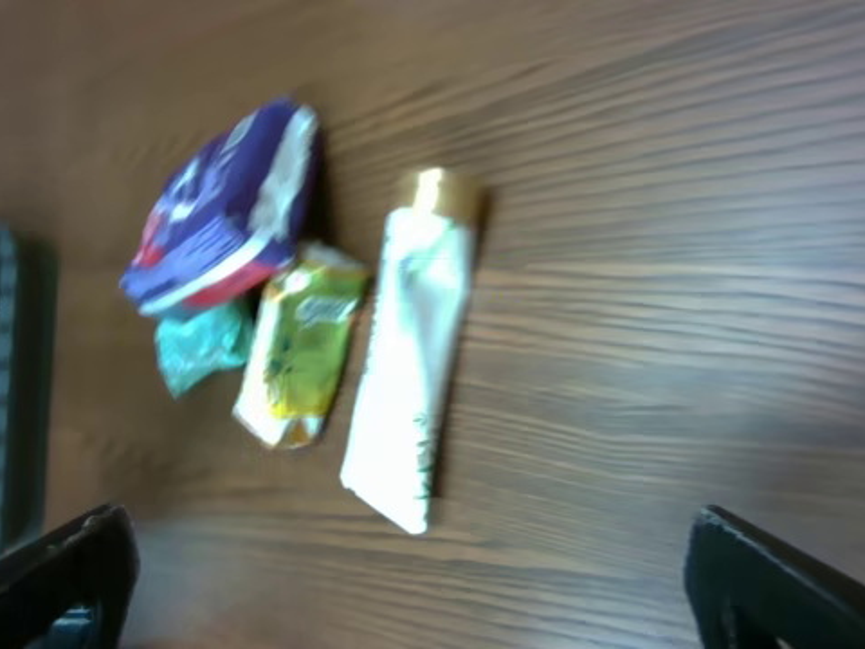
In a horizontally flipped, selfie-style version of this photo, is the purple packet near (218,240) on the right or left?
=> Right.
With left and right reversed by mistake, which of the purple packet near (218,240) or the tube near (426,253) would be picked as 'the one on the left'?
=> The tube.
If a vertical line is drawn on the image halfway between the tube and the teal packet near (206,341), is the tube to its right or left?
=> Right.
